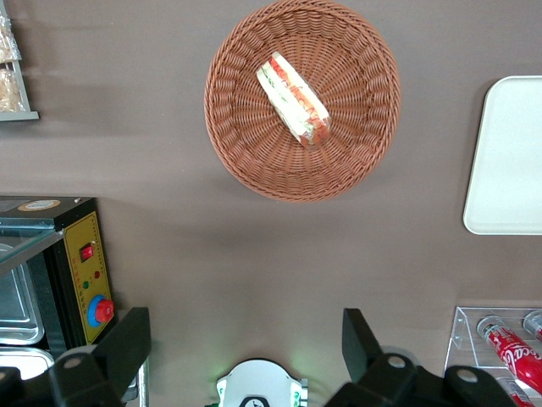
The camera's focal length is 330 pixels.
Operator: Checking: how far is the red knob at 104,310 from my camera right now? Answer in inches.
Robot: 24.2in.
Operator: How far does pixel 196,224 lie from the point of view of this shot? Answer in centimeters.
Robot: 62.0cm.
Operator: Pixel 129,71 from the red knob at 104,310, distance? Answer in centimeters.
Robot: 43.2cm.
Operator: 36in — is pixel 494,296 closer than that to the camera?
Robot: Yes.
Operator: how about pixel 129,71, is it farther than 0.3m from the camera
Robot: Yes.
